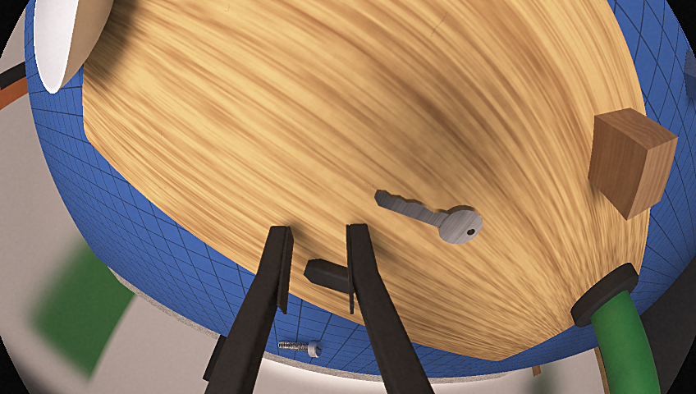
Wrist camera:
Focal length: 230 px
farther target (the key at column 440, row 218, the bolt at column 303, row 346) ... The bolt.
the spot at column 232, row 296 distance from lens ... 17.9 cm.
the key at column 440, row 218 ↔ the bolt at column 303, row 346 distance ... 20.2 cm.
